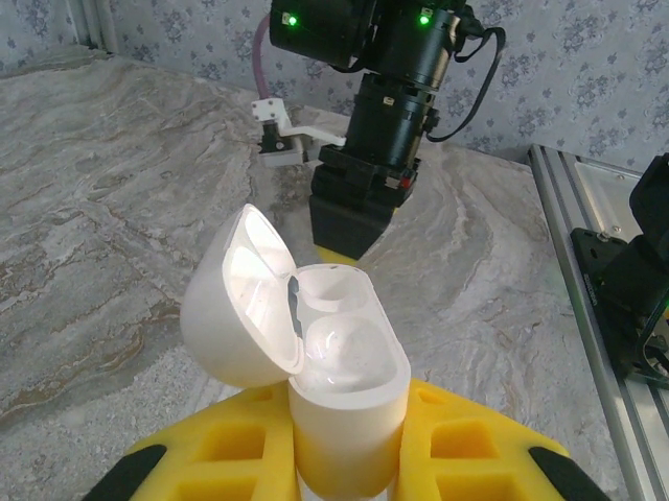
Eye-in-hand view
Camera distance of the white charging case at (345, 381)? Use inches.
2.7 inches
Camera distance of pixel (147, 141)? Use inches.
18.4 inches
Camera distance of pixel (648, 182)? Use inches.
14.3 inches
Camera distance of pixel (443, 431)? Use inches.
2.7 inches
Camera distance of pixel (558, 440)? Use inches.
11.9 inches
